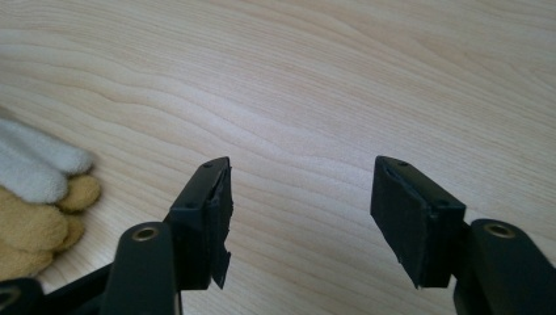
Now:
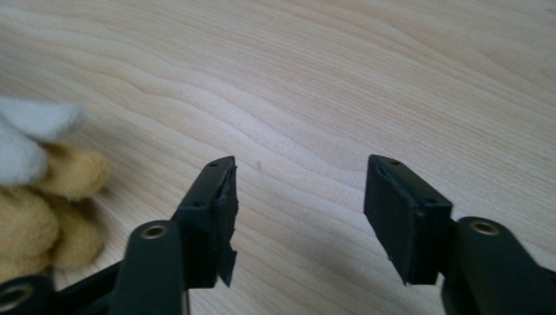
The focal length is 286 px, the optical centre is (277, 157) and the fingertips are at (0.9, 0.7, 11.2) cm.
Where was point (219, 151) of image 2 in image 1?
[190, 151]
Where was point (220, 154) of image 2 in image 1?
[191, 153]
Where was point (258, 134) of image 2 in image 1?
[223, 132]
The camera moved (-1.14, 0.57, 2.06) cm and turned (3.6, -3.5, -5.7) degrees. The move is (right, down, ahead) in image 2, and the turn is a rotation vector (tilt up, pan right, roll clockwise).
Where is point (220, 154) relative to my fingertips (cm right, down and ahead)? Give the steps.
Match in image 1: (191, 153)
Lens distortion: small, but the point shifts too little to triangulate reliably
Estimated depth ≈ 15.9 cm
Right of the camera = (x - centre x) × depth / focal length = (220 - 277) × 15.9 / 286 = -3.2 cm
Down from the camera = (y - centre y) × depth / focal length = (154 - 157) × 15.9 / 286 = -0.2 cm
Offset = (right, down, depth) - fingertips = (-3.2, -0.2, 15.9) - (0.9, 0.7, 11.2) = (-4.1, -0.9, 4.7) cm
Between the fingers? no
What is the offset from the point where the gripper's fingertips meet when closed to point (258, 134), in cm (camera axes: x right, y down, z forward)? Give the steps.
Match in image 1: (223, 132)
Lens distortion: small
Without the rotation = (223, 132) rotated by (-3.6, 3.5, 5.7) degrees = (243, 146)
Disparity in x = 243 - 258 = -15 px
Pixels from centre = 243 - 277 = -34 px
Depth = (focal length × move right - pixels from centre × move ahead) / disparity = (286 × (-1.14) - (-34) × 2.06) / (-15) = (-326.04 - (-70.04)) / (-15) = -256 / (-15) = 17.1 cm
Right of the camera = (x - centre x) × depth / focal length = (258 - 277) × 17.1 / 286 = -1.1 cm
Down from the camera = (y - centre y) × depth / focal length = (134 - 157) × 17.1 / 286 = -1.4 cm
Offset = (right, down, depth) - fingertips = (-1.1, -1.4, 17.1) - (0.9, 0.7, 11.2) = (-2.0, -2.1, 5.9) cm
Between the fingers? no
